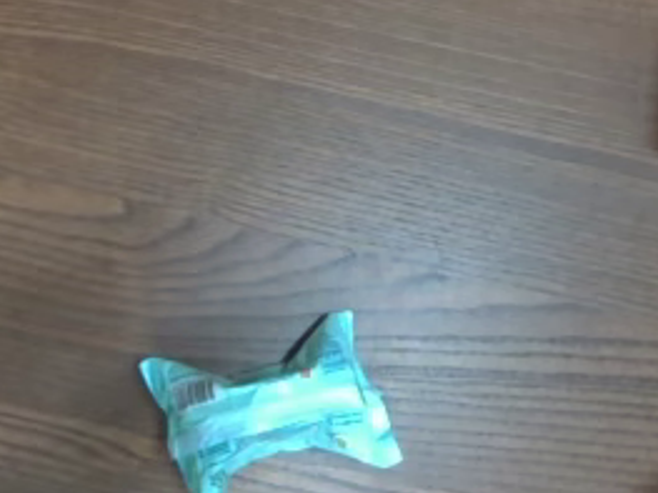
Tell me the distance between the camera and the spot at [108, 143]. (Unit: metres)

0.46 metres

Let me check the distance from the spot at [286, 23] to the spot at [301, 359]. (Unit: metres)

0.20 metres

From the camera, how far is the spot at [286, 23]? (Unit: metres)

0.48 metres

Distance of the spot at [416, 166] from camera < 1 metre?

Yes

From the camera, how far is the spot at [374, 361]? (Unit: metres)

0.46 metres

